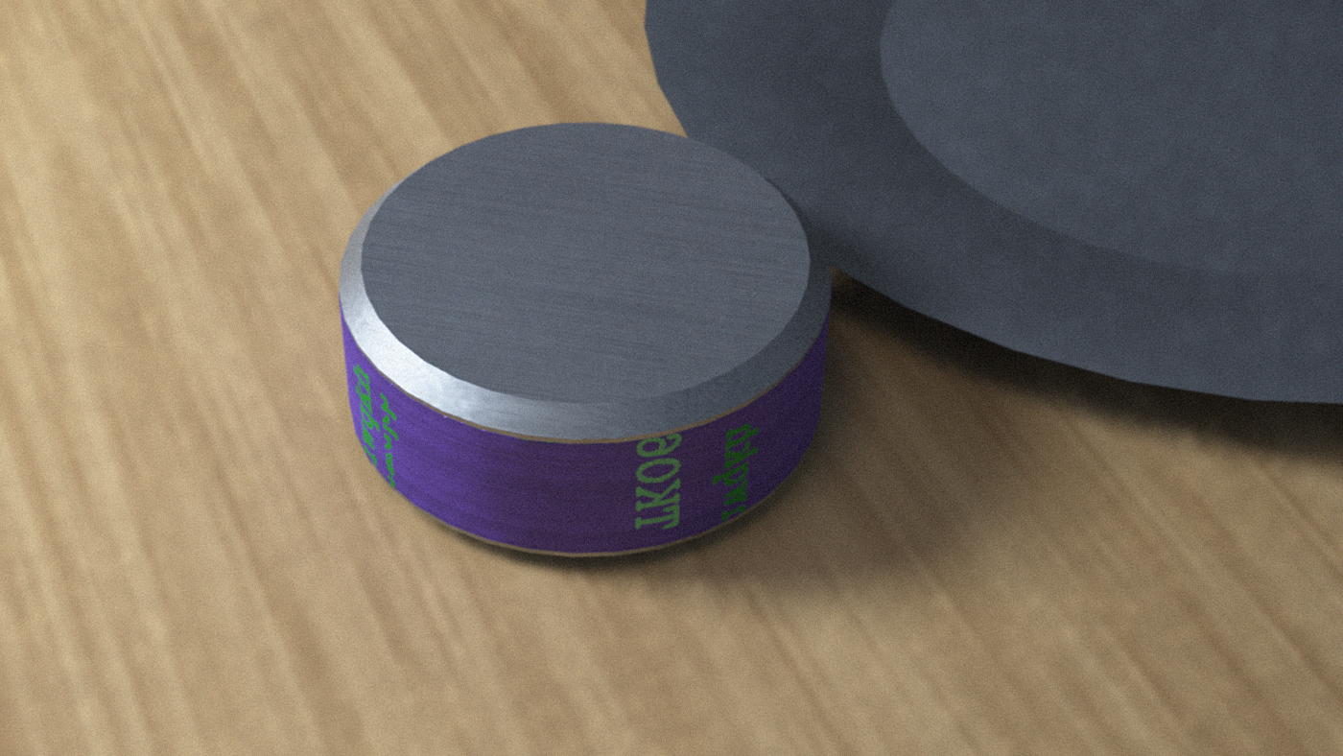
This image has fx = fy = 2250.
How wide do my fingers need to spread to hold the can at pixel <585, 338>?
(1) 8 centimetres
(2) 16 centimetres
1
